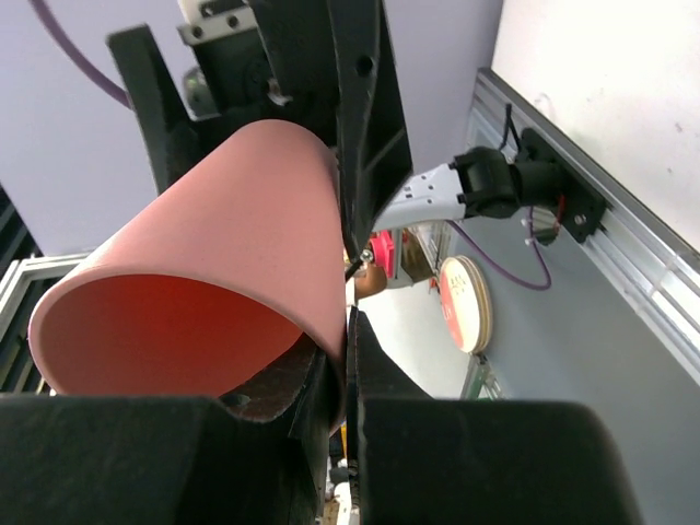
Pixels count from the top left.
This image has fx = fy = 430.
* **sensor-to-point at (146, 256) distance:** 9.7 cm
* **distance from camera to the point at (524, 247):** 70.0 cm
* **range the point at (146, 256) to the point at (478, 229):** 82.7 cm
